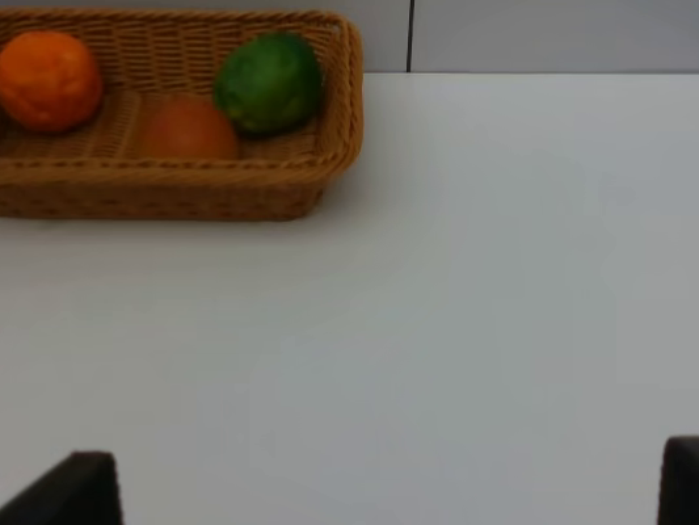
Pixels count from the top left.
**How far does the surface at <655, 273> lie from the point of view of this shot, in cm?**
About 53.8 cm.

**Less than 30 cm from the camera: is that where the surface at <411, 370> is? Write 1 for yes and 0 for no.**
0

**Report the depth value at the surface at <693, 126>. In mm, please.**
668 mm, roughly.

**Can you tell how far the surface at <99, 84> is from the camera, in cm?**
63.9 cm from the camera.

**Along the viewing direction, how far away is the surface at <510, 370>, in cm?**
Approximately 47.8 cm.

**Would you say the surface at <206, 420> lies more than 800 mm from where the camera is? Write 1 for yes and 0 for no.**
0

